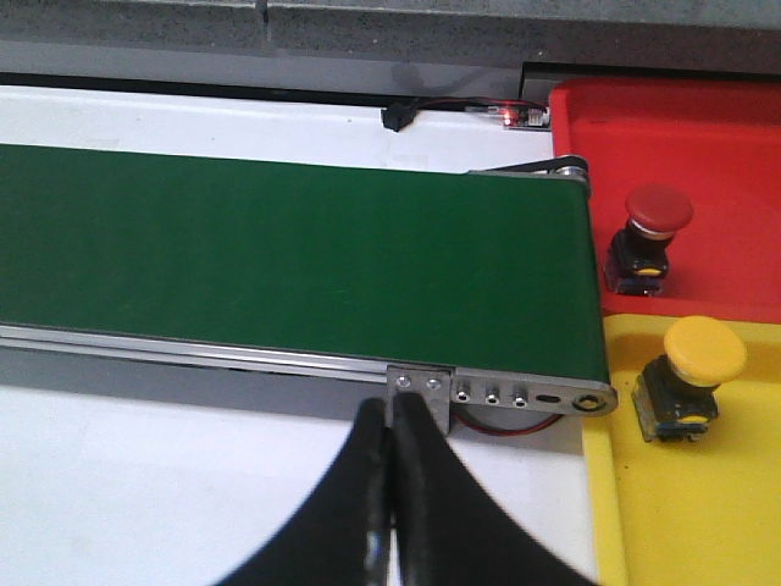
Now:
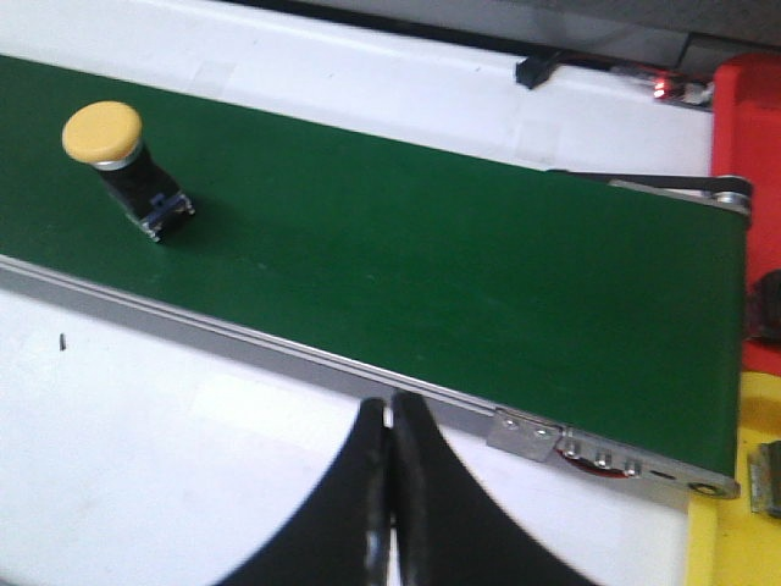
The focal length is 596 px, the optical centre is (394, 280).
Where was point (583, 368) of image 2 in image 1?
[463, 317]
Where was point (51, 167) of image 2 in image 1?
out of view
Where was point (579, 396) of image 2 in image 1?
[461, 341]
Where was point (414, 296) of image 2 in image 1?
[299, 283]
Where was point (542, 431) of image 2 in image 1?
[433, 380]
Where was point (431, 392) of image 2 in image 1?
[324, 366]
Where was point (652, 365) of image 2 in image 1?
[523, 306]
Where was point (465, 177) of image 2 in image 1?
[338, 182]
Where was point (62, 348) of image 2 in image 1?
out of view
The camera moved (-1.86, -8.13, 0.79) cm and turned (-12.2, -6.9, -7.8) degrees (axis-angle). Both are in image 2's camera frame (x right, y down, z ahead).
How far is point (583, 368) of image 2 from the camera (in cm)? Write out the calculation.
Match in image 1: (463, 317)
Lens distortion: small
With the camera's turn undone = (463, 317) rotated by (12.2, 6.9, 7.8) degrees = (541, 203)
Parallax in y = 203 - 368 = -165 px
Pixels from centre = 203 - 280 = -77 px
Depth = (focal length * move down - pixels from centre * move ahead) / parallax = (596 * (-8.13) - (-77) * 0.79) / (-165) = (-4845.48 - (-60.83)) / (-165) = -4784.65 / (-165) = 29.0 cm
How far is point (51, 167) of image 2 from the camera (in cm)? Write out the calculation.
Match in image 1: out of view, so can't triangulate
Depth by eye ~ 36.0 cm
